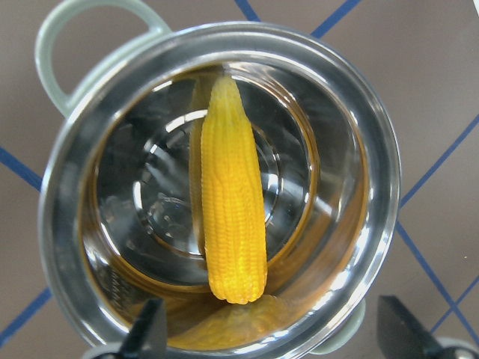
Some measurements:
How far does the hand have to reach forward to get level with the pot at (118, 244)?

109 millimetres forward.

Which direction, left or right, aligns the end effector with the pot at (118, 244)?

That's left.

